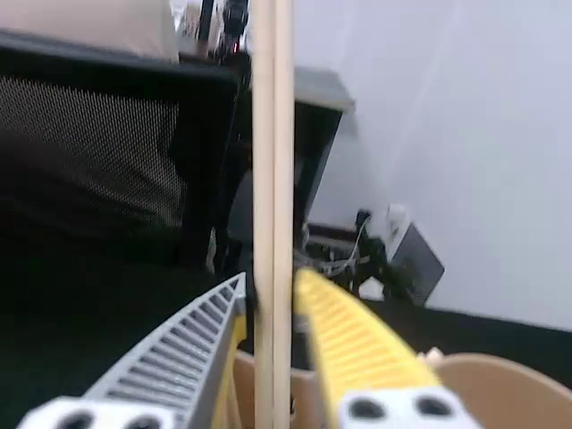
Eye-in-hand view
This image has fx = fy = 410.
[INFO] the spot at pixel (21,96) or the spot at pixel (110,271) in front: the spot at pixel (21,96)
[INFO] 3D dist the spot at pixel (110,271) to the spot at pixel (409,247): 4.5 ft
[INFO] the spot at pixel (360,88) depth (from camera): 5.8 ft
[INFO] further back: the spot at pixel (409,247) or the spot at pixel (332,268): the spot at pixel (332,268)
